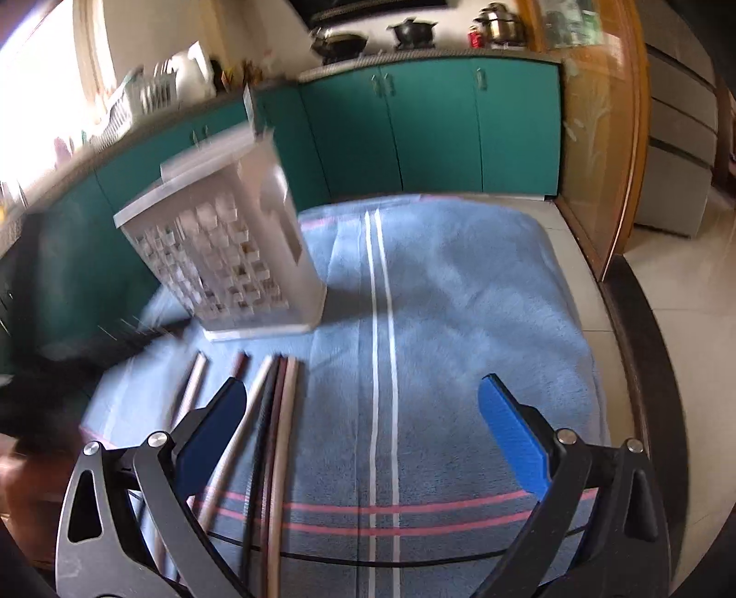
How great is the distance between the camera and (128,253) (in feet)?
1.701

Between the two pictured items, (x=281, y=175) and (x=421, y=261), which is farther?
(x=421, y=261)

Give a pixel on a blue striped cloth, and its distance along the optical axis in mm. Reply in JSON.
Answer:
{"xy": [460, 285], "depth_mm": 235}

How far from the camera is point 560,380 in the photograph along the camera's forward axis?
157 millimetres

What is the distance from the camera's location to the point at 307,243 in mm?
345

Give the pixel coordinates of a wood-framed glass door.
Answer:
(594, 152)

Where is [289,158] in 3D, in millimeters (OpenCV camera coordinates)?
(-340, -636, 1141)

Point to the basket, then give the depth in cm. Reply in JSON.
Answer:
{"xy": [230, 258], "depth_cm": 18.8}

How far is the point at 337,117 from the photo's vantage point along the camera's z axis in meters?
1.203

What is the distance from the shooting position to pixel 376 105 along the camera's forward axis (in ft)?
3.679

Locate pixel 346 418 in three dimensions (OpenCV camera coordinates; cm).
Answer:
(-1.2, 8.0, 17.9)

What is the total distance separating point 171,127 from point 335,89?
0.854m

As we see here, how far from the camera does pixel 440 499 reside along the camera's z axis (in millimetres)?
126

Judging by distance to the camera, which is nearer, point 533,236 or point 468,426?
point 468,426

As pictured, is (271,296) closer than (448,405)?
No

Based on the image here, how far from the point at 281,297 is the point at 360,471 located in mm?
141

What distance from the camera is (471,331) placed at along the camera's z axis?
7.98 inches

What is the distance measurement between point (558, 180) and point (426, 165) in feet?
2.337

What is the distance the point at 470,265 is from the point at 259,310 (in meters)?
0.192

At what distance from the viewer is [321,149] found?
135.4 cm
